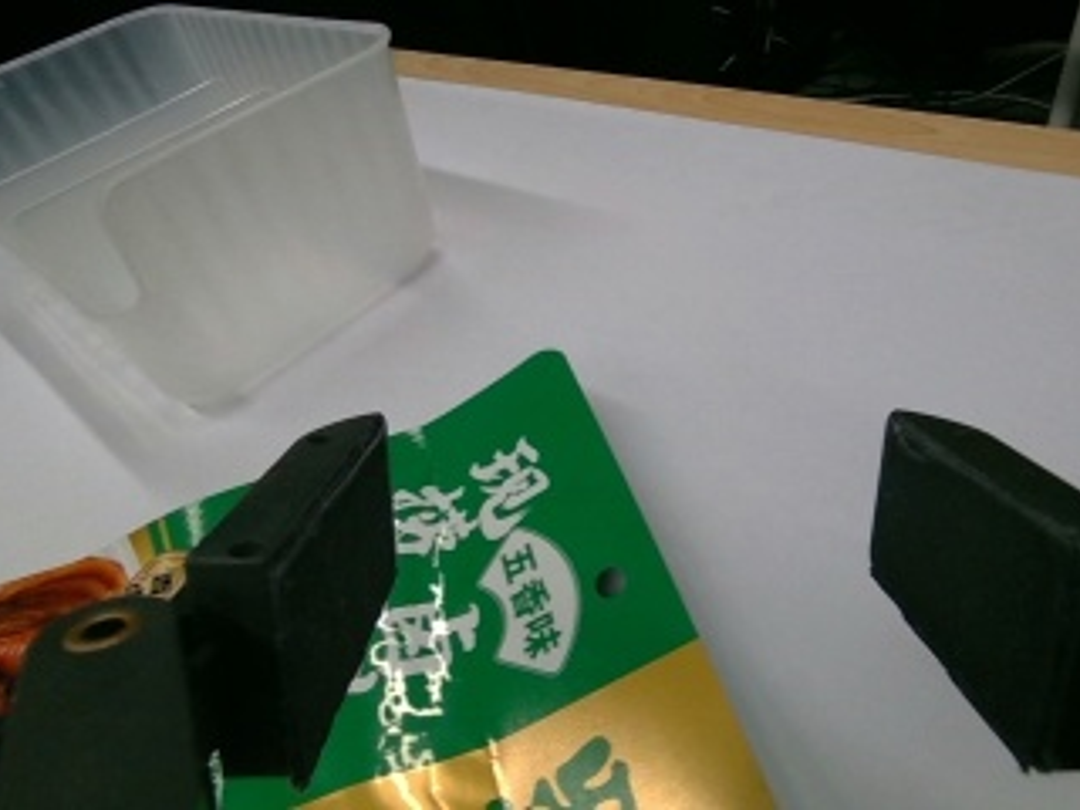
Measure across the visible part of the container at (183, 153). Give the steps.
Physical size: about 16.1 cm
Edge pixels: (28, 268), (403, 114)
Size in pixels = sqrt((403 - 28)^2 + (268 - 114)^2) = 405 px
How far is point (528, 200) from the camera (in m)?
0.34
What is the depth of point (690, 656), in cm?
15.1
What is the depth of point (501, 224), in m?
0.33
